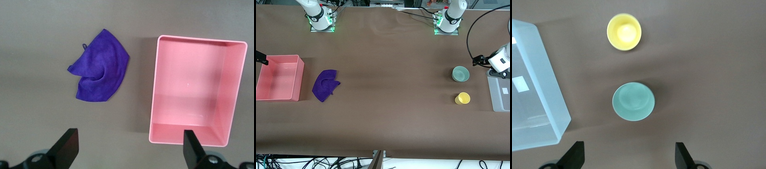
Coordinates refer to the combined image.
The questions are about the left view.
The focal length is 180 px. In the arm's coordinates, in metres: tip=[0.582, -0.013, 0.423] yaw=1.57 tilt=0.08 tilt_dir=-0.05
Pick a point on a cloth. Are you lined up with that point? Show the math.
Cloth: at (101, 66)
Going straight down, the gripper lands at: (140, 61)
Error right in the picture ≈ -0.122 m
Error up in the picture ≈ -0.013 m
Picture right, in the arm's axes = (cos(yaw), sin(yaw)) = (cos(1.57), sin(1.57)) = (0.001, 1.000)
Picture up, in the arm's axes = (-sin(yaw), cos(yaw)) = (-1.000, 0.001)
Move = error right × picture right + error up × picture up = -0.122 × (0.001, 1.000) + (-0.013) × (-1.000, 0.001) = (0.013, -0.122) m
Target = tip + move = (0.582, -0.013) + (0.013, -0.122) = (0.595, -0.135) m
Distance to move = √(0.013² + (-0.122)²) = 0.123 m
Lined up (within 0.02 m)? 0.123 ≥ 0.02, so no
